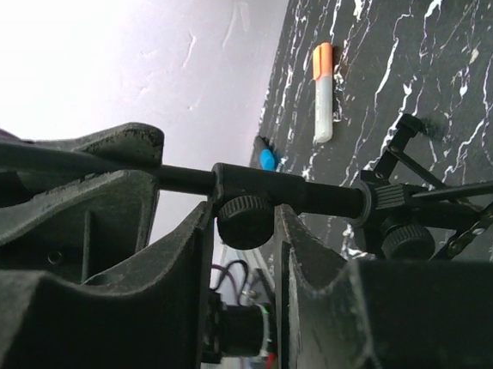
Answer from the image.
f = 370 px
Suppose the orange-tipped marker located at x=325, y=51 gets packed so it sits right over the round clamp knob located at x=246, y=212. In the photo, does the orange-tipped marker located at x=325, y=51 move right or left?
left

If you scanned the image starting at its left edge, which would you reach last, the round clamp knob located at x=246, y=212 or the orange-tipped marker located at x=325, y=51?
the orange-tipped marker

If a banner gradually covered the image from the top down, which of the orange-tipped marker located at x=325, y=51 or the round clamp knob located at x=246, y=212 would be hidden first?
the orange-tipped marker

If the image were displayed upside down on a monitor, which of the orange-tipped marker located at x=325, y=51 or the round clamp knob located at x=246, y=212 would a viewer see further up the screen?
the round clamp knob

